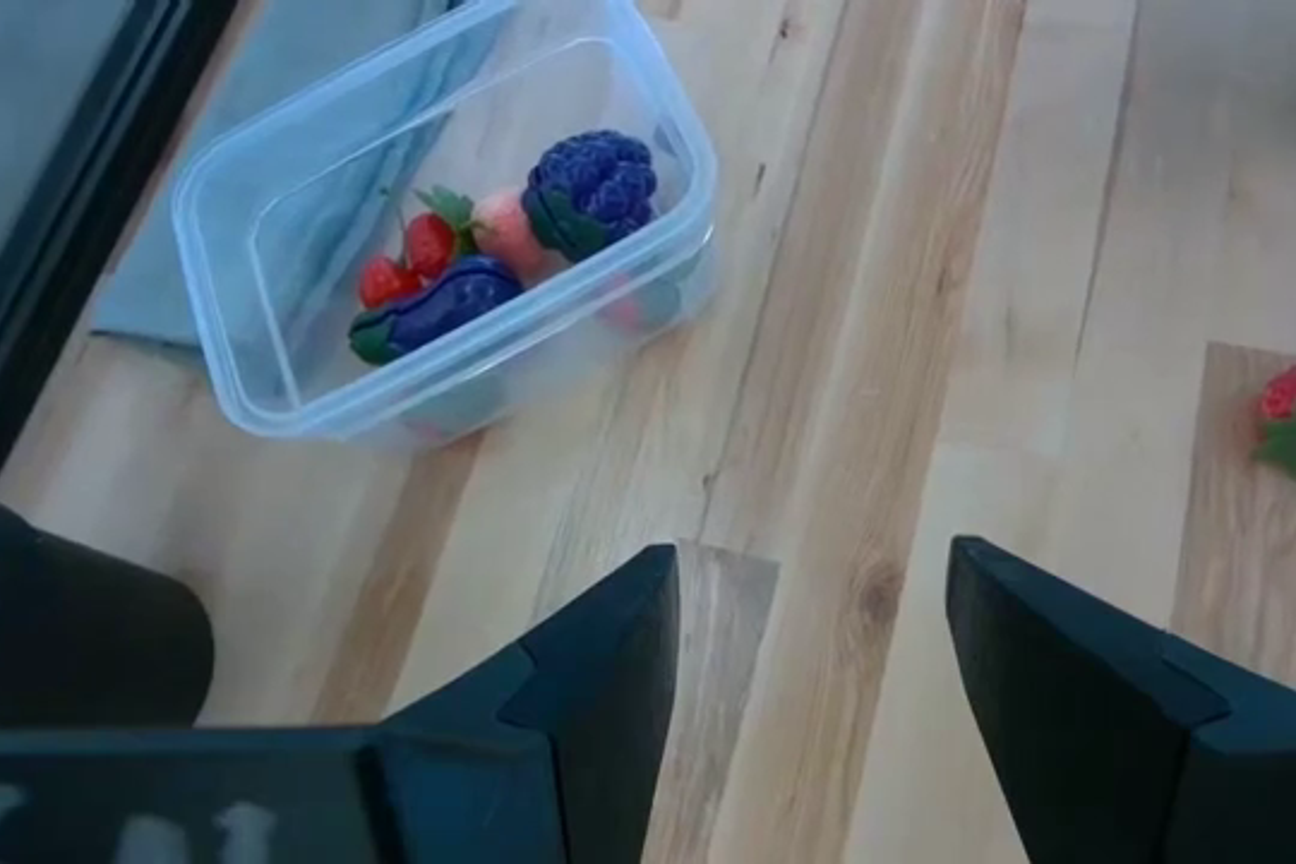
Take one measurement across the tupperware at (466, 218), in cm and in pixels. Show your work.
Actual span ≈ 17.5 cm
Opposite edges: (204, 350), (689, 108)
Span in the image = sqrt((689 - 204)^2 + (350 - 108)^2) = 542 px
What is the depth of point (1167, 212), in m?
0.297
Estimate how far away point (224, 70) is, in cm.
40.3
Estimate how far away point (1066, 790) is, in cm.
7.4
